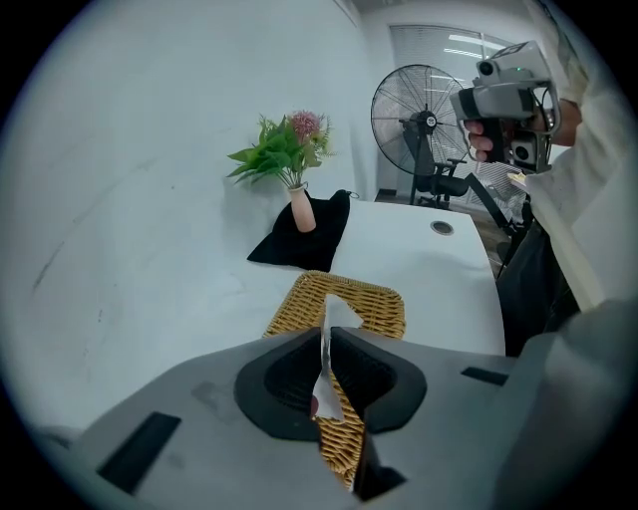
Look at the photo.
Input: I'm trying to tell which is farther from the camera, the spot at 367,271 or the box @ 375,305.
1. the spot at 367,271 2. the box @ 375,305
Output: 1.
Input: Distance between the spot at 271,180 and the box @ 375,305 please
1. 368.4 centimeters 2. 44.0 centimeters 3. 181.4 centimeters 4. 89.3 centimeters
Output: 2.
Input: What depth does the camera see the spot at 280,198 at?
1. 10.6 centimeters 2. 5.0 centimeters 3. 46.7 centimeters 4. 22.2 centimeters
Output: 3.
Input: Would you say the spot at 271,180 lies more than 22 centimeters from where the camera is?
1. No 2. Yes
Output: 2.
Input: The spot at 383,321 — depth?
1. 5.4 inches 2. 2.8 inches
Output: 1.
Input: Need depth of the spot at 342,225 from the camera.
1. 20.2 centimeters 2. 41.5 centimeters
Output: 2.
